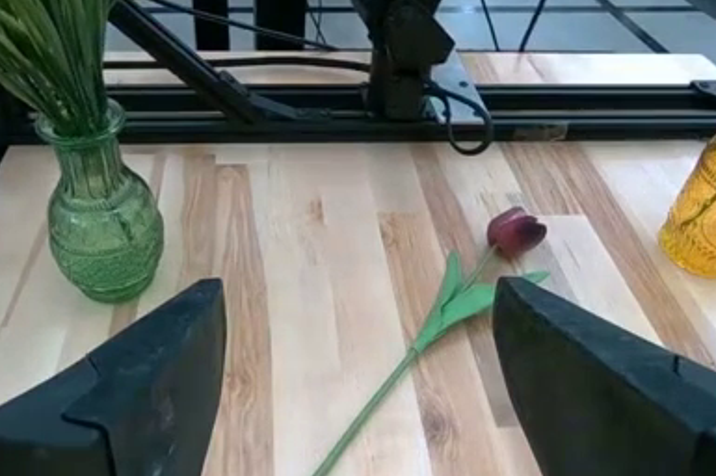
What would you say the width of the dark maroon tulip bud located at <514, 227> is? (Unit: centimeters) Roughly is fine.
4 centimetres.

